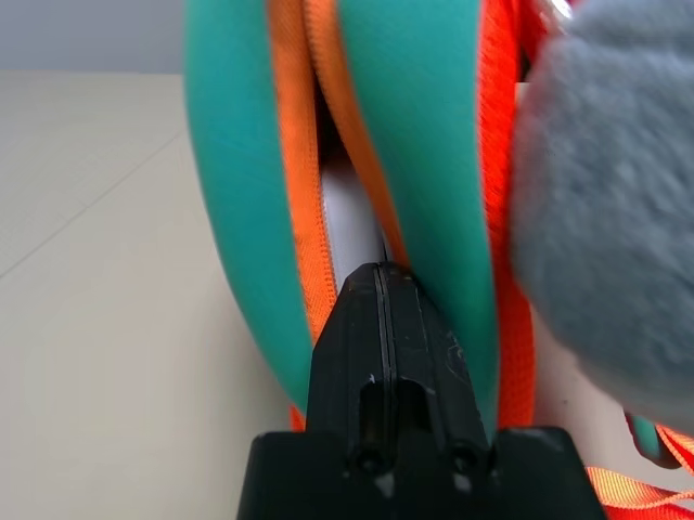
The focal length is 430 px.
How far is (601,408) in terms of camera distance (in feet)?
0.789

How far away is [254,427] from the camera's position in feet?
0.792

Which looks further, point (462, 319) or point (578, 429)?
point (578, 429)

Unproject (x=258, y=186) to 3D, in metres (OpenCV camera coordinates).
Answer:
(-0.025, -0.021, 0.119)

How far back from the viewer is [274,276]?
0.123 m

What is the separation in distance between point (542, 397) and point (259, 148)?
21.9 centimetres

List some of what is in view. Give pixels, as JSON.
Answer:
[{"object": "pencil case", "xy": [348, 225]}]

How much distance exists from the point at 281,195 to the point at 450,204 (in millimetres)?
47

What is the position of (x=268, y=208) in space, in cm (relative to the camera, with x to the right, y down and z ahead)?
(-2.2, -1.5, 12.1)

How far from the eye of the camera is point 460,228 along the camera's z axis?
0.345ft

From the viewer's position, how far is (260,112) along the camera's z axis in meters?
0.114

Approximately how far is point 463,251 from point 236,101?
2.79 inches

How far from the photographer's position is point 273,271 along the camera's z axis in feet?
0.403

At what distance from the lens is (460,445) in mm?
66

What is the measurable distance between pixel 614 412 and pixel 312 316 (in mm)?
210

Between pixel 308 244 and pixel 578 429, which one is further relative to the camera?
pixel 578 429

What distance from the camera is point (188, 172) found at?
0.460 metres
